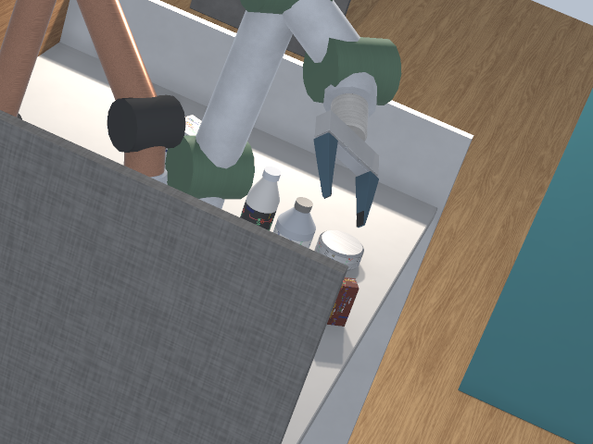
point (298,235) camera distance: 260 cm
the can at (340,248) z-depth: 273 cm
depth of point (398,337): 419 cm
range to point (82,190): 185 cm
camera depth of point (506,395): 402 cm
d(the can at (340,248), point (82,190)): 95 cm
camera-to-point (324,119) distance: 220 cm
point (47,419) distance to camera: 202 cm
